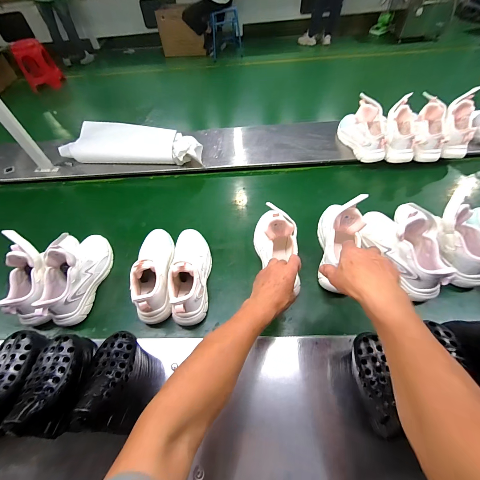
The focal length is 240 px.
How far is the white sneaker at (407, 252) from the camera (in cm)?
54.8
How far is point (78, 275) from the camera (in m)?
0.53
